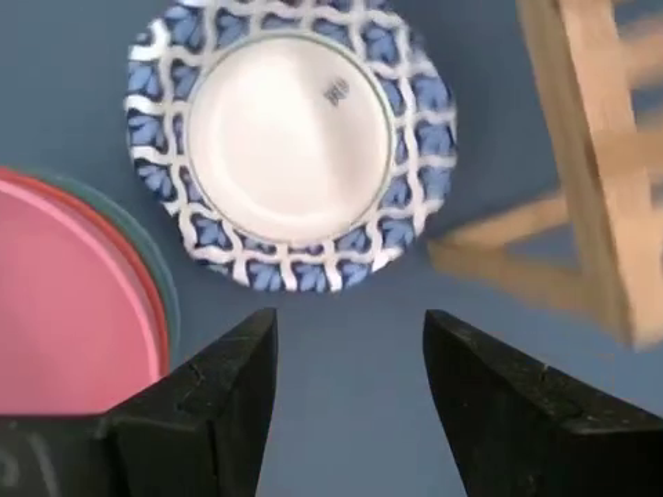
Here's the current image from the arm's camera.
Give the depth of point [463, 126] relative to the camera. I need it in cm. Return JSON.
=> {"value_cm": 32.2}
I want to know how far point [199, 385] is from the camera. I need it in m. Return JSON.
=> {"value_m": 0.067}
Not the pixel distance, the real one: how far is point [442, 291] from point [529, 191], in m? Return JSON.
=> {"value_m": 0.099}
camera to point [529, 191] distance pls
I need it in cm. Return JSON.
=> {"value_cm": 34.0}
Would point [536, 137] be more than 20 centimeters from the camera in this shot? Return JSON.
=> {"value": true}
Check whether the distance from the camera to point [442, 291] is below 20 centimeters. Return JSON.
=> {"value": false}
